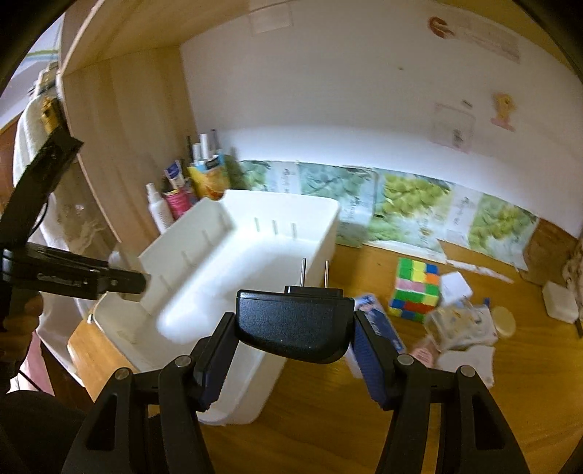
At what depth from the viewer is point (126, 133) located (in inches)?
11.67

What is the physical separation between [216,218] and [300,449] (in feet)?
1.29

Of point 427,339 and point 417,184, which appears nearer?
point 427,339

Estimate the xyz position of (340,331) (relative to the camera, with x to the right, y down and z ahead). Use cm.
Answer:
(2.1, 3.4, 9.9)

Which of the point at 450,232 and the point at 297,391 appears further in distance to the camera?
the point at 450,232

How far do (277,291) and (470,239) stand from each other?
382 mm

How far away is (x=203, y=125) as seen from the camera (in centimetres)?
44.1

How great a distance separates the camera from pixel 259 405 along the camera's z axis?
7.17 inches

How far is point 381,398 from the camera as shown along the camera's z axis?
6.4cm

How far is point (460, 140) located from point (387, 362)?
1.232 feet

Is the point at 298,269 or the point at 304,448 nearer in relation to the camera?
the point at 304,448

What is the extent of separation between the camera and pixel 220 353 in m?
0.09

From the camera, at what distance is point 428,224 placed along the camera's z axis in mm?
385

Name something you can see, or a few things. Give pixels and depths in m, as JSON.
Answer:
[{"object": "black plug adapter", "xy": [293, 321], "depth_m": 0.101}, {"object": "white bin", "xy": [328, 226], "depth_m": 0.266}]

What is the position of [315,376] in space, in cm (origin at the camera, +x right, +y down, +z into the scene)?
(2.2, 13.0, 22.1)

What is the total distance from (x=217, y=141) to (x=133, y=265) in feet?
1.33

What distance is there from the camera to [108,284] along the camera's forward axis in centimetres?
12.6

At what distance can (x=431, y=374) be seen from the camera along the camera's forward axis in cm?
6.8
